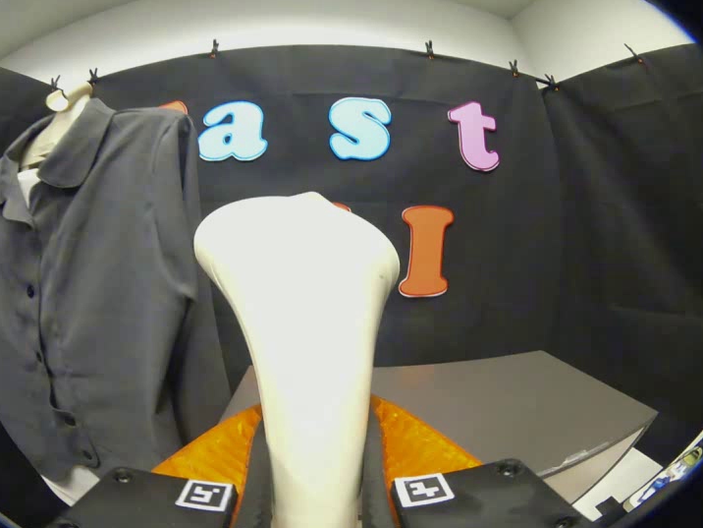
Which is closer to the camera if you compare the spot at (380, 417) and the spot at (453, 301)?
=> The spot at (380, 417).
How far away does the spot at (332, 38) sit from the point where this was shot? No need to be exact.
=> 124 centimeters.
Distance, the spot at (114, 322) to the spot at (380, 417)? No need to be exact.
=> 29 centimeters.
How big is the depth gap between the spot at (537, 169) and the spot at (114, 322)? No need to be exact.
=> 79 centimeters.
